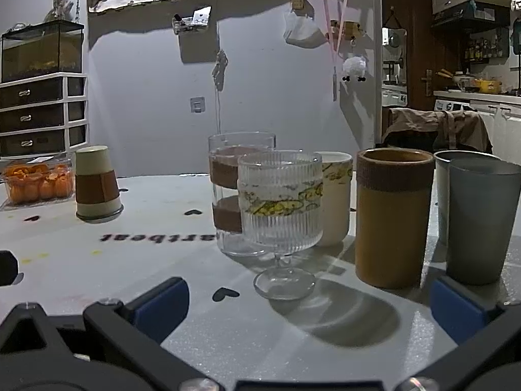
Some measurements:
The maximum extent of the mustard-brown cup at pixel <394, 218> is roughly 5 inches.
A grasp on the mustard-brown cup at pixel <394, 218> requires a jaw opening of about 3 inches.
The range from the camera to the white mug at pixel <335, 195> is 16 inches.
